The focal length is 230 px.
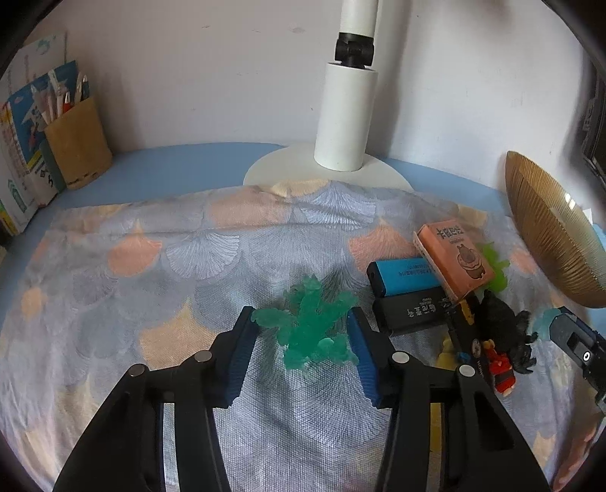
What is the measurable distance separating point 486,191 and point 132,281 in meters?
0.448

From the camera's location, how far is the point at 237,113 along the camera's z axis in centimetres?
25.5

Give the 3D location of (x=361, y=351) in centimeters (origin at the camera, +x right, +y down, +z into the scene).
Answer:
(2.5, 4.1, 8.9)

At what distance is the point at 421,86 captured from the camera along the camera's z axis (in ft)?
0.656

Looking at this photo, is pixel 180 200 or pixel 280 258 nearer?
pixel 280 258

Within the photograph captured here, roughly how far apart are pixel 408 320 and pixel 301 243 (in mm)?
82

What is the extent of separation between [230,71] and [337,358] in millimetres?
311

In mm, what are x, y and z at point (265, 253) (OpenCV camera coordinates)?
(-23, 1, 149)

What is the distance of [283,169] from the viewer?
204 millimetres

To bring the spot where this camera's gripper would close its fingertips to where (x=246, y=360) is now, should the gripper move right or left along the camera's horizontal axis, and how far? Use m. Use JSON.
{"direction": "left", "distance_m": 0.023}

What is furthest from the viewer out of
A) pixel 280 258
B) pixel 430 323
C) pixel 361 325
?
pixel 280 258

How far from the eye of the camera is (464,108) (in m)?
0.205

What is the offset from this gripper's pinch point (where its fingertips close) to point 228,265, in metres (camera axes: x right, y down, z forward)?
(-0.047, -0.026, 0.016)

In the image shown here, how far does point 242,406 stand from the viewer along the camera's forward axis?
9.6 cm

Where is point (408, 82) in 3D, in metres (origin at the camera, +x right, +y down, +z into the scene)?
(0.128, -0.203, 0.200)

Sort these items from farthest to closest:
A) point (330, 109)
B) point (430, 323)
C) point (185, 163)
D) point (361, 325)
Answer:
point (185, 163) → point (330, 109) → point (430, 323) → point (361, 325)

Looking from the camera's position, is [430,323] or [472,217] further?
[472,217]

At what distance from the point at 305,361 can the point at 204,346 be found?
5.7cm

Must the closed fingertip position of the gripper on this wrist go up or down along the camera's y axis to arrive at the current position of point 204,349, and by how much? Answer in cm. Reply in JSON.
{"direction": "down", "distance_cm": 1.9}

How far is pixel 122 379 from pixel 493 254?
254 millimetres

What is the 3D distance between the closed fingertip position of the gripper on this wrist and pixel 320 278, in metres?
0.026

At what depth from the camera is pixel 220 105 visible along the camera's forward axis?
9.65 inches

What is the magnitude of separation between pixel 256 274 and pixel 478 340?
0.468ft

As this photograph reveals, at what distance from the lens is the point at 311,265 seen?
14.6 cm

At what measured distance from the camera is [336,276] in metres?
0.144

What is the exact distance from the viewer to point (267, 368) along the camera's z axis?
0.111 meters

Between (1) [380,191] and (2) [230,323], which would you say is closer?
(2) [230,323]
